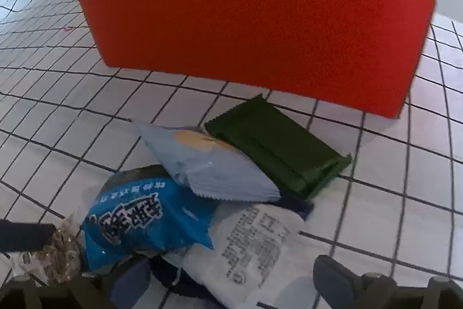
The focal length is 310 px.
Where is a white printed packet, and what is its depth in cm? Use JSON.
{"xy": [252, 238], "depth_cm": 15.9}
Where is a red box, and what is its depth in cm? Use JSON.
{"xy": [331, 15], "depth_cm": 16.3}
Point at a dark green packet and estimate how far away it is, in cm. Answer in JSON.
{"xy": [294, 157], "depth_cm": 19.1}
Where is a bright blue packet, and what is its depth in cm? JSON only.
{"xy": [140, 210], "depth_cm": 14.3}
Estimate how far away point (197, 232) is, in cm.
14.5
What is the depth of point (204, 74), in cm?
25.5
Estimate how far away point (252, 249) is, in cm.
15.7
